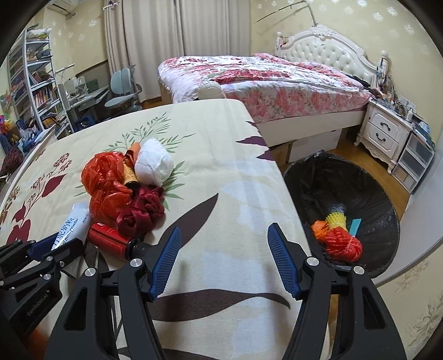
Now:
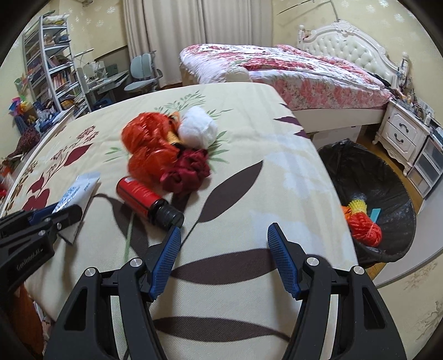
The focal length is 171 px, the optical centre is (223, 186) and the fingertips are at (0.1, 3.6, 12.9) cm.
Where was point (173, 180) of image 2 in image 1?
[127, 224]
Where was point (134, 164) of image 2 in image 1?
[93, 206]
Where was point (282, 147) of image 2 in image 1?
[241, 175]
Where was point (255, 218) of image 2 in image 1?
[205, 259]
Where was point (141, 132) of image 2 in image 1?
[96, 175]
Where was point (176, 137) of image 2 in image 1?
[132, 174]
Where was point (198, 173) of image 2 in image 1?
[152, 214]
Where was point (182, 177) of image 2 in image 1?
[136, 219]
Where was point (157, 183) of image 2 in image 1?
[116, 224]
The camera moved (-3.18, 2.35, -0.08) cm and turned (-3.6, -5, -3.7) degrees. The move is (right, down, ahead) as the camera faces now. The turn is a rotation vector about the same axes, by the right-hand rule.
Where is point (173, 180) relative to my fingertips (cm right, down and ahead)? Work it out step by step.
In image 1: (127, 224)
Lens distortion: too large to triangulate
Estimated depth ≈ 13.2 cm
Right of the camera = (x - centre x) × depth / focal length = (173 - 223) × 13.2 / 171 = -3.9 cm
Down from the camera = (y - centre y) × depth / focal length = (180 - 186) × 13.2 / 171 = -0.5 cm
Offset = (right, down, depth) - fingertips = (-3.9, -0.5, 13.2) - (0.1, 3.6, 12.9) = (-4.0, -4.1, 0.3) cm
Is that point where the fingertips would close? no
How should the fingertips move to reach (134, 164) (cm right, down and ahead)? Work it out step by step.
In image 1: (93, 206)
Lens distortion: too large to triangulate
Estimated depth ≈ 13.8 cm
Right of the camera ≈ -8.1 cm
Down from the camera ≈ -2.0 cm
Offset = (right, down, depth) - fingertips = (-8.1, -2.0, 13.8) - (0.1, 3.6, 12.9) = (-8.2, -5.6, 0.9) cm
Is that point where the fingertips would close? no
